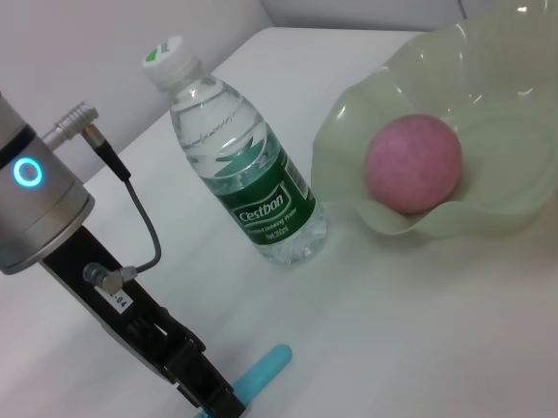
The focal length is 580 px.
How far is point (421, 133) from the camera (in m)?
0.37
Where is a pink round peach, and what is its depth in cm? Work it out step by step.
Position in the image: (414, 161)
Endpoints: (372, 140), (455, 187)
Apparent size = √((455 − 372)² + (187 − 140)²) = 95 px
True size ≈ 6.2 cm
Distance = focal length × true size ÷ apparent size = 580 × 6.2 ÷ 95 = 37.9 cm
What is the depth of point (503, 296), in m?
0.33
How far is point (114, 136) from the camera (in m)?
0.81
